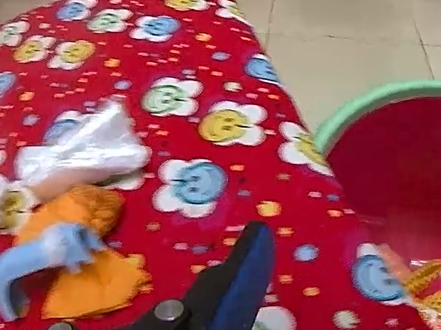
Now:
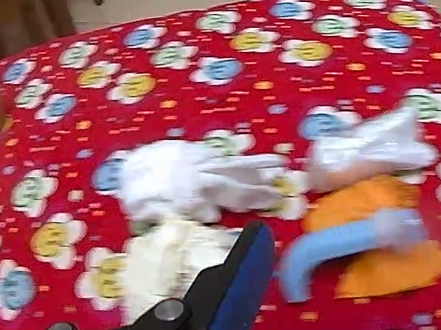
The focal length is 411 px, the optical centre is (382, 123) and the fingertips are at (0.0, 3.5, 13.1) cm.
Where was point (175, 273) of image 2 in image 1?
out of view
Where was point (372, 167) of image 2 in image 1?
[74, 175]
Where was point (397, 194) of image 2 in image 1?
[90, 204]
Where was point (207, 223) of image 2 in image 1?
out of view
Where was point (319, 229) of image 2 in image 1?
[10, 248]
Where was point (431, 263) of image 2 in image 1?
[125, 283]
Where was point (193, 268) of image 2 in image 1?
out of view
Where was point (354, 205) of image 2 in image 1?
[48, 220]
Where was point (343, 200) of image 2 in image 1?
[43, 214]
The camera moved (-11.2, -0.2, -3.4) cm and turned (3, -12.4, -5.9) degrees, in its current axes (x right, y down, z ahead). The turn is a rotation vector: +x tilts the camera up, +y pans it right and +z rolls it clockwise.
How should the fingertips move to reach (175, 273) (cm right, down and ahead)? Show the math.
In image 1: out of view, so can't triangulate
Depth by eye ≈ 14.8 cm
Right of the camera ≈ -8.7 cm
Down from the camera ≈ 6.3 cm
From the fingertips = (right, down, depth) - fingertips = (-8.7, 6.3, 14.8) - (0.0, 3.5, 13.1) = (-8.7, 2.8, 1.7) cm
Between the fingers? no
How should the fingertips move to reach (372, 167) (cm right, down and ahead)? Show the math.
In image 1: (74, 175)
Lens distortion: too large to triangulate
Depth by eye ≈ 22.2 cm
Right of the camera = (x - centre x) × depth / focal length = (372 - 382) × 22.2 / 411 = -0.5 cm
Down from the camera = (y - centre y) × depth / focal length = (167 - 123) × 22.2 / 411 = 2.4 cm
From the fingertips = (right, down, depth) - fingertips = (-0.5, 2.4, 22.2) - (0.0, 3.5, 13.1) = (-0.5, -1.1, 9.1) cm
Between the fingers? no
